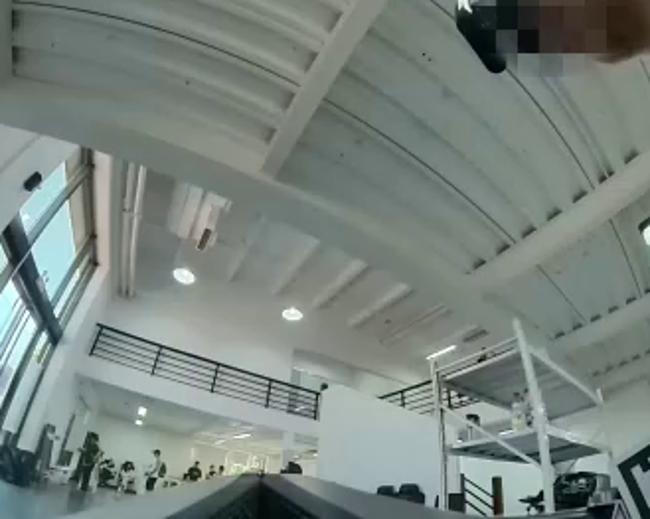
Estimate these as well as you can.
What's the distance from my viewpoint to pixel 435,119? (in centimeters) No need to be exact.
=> 172 cm.
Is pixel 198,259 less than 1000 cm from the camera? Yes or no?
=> Yes.
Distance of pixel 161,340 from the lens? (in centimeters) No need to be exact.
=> 564 cm.
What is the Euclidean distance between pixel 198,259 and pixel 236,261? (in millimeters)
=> 893 mm.
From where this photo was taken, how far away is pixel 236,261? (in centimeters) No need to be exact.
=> 686 cm.
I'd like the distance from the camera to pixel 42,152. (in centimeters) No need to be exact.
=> 199 cm.
